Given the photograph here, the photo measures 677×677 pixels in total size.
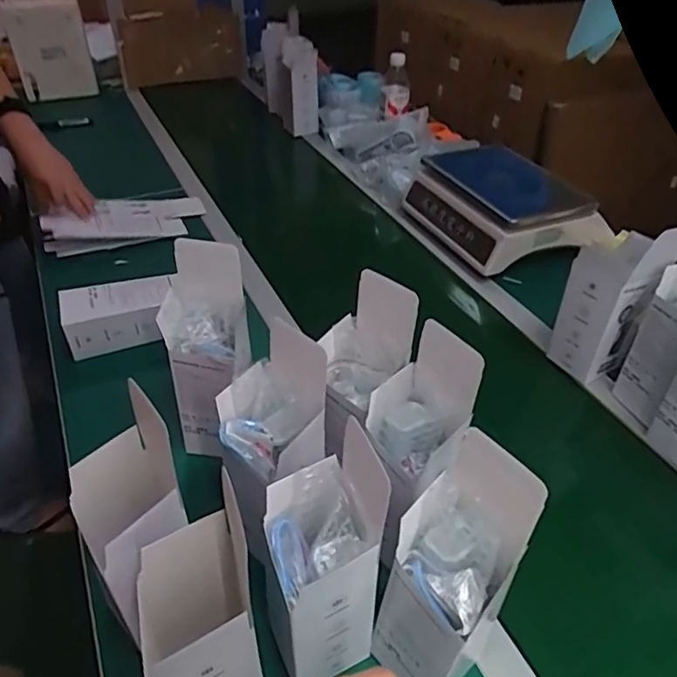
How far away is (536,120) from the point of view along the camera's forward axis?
178.0 centimetres

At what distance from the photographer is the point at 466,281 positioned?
1.00 m

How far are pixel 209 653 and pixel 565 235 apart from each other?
84.8 centimetres

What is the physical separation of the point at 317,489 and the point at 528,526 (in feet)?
0.49

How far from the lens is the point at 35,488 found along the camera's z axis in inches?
49.89

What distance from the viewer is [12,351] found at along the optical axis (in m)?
1.04

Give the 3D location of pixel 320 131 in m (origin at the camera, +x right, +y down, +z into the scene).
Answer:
(-0.044, -0.509, 1.395)

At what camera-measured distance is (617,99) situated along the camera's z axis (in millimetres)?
1760

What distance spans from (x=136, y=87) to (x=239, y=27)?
32.3 centimetres

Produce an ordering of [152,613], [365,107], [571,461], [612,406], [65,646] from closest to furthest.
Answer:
[152,613], [612,406], [571,461], [365,107], [65,646]

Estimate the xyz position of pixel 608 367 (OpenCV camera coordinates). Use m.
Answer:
(0.363, 0.039, 0.763)

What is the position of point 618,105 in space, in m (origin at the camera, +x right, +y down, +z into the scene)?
(0.872, -0.728, 1.771)

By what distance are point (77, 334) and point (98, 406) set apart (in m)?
0.10

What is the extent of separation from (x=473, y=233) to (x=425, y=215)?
133 millimetres

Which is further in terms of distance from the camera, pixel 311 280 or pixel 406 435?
pixel 311 280

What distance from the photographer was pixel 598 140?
183.7 cm

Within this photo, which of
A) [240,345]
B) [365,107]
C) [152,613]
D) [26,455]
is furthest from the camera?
[365,107]

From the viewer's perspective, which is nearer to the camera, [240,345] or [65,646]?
[240,345]

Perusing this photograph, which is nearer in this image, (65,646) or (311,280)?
(311,280)

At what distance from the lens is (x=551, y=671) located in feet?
2.92

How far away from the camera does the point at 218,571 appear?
409mm

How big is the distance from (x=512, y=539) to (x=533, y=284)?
2.158ft

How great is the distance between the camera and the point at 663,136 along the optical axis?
183.7 cm
